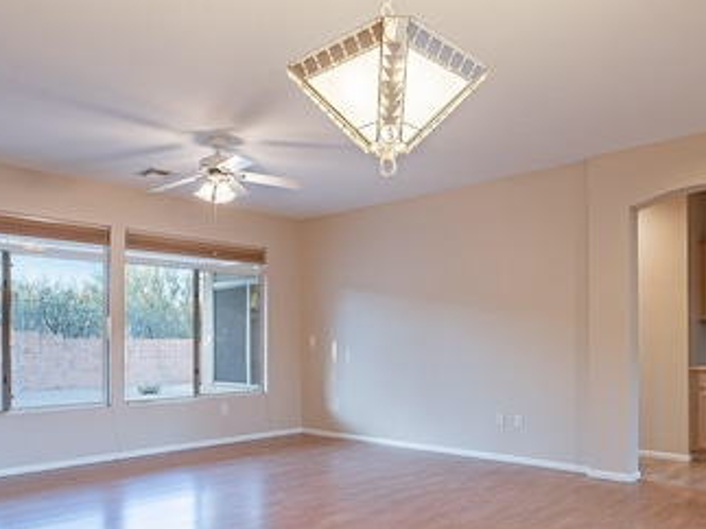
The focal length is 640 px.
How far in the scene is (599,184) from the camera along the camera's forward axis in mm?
5626

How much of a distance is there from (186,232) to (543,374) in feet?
13.4

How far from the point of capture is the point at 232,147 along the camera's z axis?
5365 mm

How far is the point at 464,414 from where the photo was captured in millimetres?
6517

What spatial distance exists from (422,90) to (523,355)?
15.0 ft

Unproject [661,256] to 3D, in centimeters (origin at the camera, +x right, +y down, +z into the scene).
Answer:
(313, -5, 650)

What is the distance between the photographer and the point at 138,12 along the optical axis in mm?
3297

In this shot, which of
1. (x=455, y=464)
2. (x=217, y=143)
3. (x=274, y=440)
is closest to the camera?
(x=217, y=143)

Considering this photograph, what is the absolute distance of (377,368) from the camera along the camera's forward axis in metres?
7.42

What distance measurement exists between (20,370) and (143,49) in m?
3.73

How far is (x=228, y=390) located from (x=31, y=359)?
2.34 metres

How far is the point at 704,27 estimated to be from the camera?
339cm

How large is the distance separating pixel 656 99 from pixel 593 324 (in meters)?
2.00

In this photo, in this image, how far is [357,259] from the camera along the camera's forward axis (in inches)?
307

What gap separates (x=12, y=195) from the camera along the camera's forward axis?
5.96 metres

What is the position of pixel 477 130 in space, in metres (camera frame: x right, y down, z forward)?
(0.95, -0.99, 4.97)

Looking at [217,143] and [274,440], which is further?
[274,440]

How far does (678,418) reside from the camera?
20.4 feet

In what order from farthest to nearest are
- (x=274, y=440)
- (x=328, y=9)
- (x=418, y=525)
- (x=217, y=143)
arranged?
(x=274, y=440) > (x=217, y=143) > (x=418, y=525) > (x=328, y=9)

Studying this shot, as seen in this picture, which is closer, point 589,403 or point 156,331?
point 589,403

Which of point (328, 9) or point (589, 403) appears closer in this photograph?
point (328, 9)

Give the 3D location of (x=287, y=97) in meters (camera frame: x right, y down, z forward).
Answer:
(-0.42, -1.07, 4.33)

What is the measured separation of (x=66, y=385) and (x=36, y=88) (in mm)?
3187
